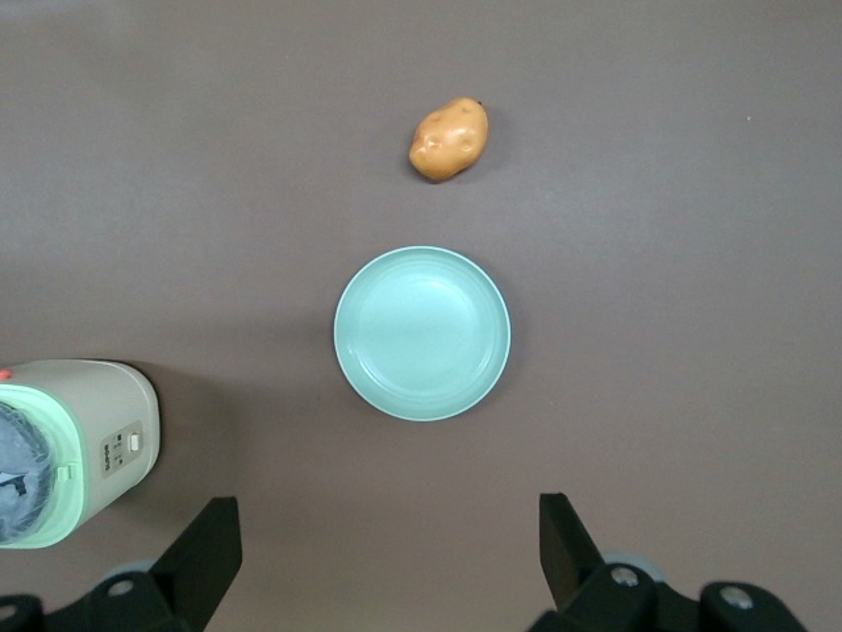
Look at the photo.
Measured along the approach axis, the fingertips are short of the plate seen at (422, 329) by 0.43 meters.
